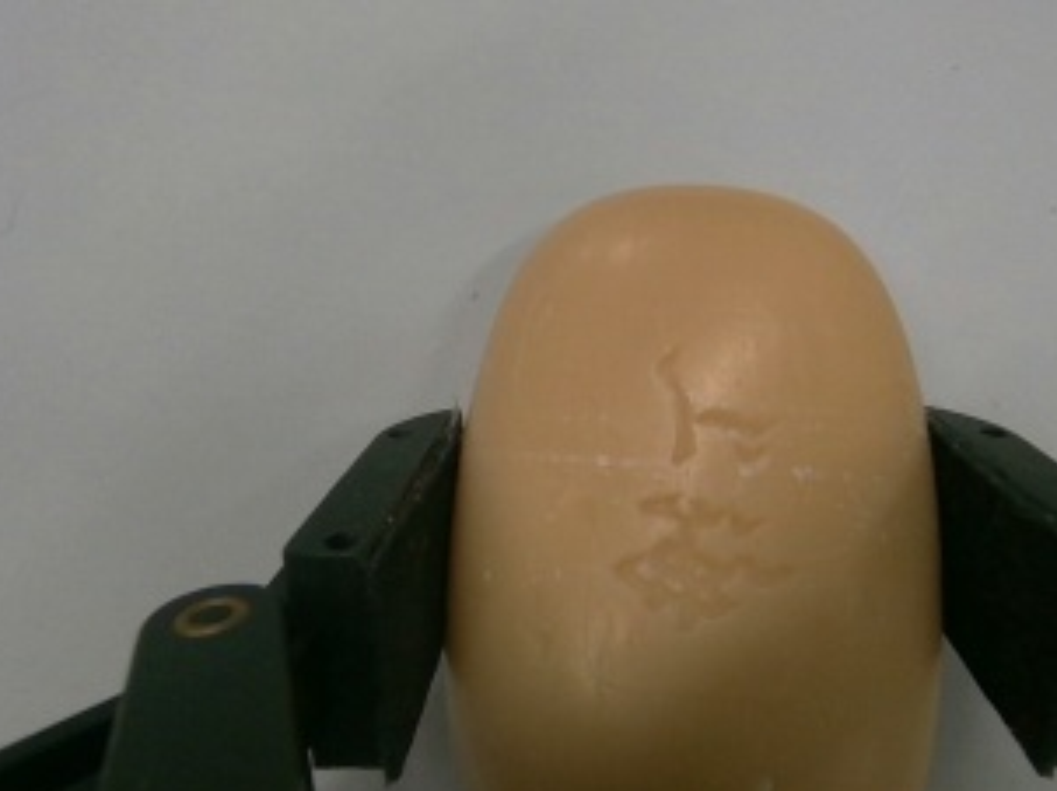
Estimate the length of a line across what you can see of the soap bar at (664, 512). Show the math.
True size ≈ 5.1 cm
Edge pixels: (456, 512), (932, 512)
Size in the image = 932 - 456 = 476 px
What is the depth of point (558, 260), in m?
0.09
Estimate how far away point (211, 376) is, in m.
0.12
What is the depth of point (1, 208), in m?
0.13
